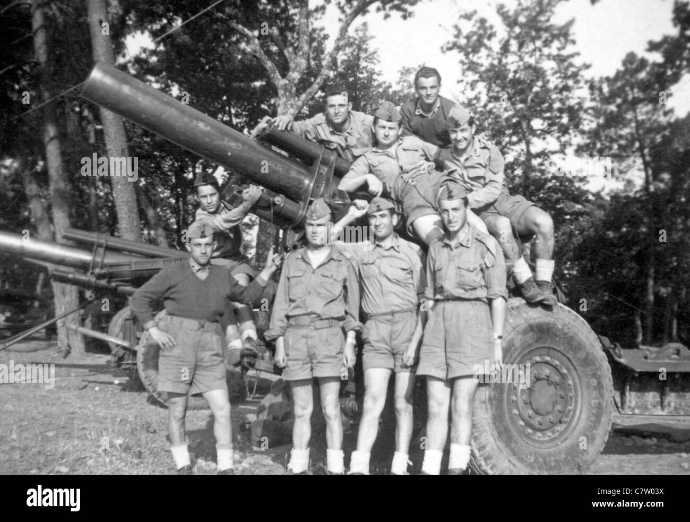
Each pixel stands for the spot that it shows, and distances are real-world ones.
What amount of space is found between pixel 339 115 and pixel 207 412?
3.48m

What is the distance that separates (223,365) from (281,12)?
11910mm

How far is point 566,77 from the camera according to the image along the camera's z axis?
14.0 meters

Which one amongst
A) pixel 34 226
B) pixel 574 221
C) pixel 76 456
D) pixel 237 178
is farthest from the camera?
pixel 34 226

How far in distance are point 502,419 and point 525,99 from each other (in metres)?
11.7

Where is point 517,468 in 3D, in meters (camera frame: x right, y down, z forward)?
(1.09, 1.31, 3.93)

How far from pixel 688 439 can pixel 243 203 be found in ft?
15.7

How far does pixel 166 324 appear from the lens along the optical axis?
4152 millimetres

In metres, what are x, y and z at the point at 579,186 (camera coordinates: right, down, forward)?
(5.01, -1.59, 13.30)

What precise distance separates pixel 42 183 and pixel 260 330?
45.3ft

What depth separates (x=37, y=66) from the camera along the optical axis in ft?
42.6

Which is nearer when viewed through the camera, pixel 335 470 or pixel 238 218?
pixel 335 470

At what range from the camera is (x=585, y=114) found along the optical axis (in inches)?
531

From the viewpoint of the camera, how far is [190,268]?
13.8 ft

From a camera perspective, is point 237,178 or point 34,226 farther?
point 34,226

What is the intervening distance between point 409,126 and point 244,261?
1945 mm

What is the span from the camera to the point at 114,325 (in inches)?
361

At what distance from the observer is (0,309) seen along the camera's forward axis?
2098cm

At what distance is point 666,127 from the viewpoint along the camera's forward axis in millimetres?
9688

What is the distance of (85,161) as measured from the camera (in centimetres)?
1217

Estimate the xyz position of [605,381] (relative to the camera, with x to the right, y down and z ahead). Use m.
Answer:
(1.86, 0.86, 4.46)

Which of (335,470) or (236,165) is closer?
(335,470)
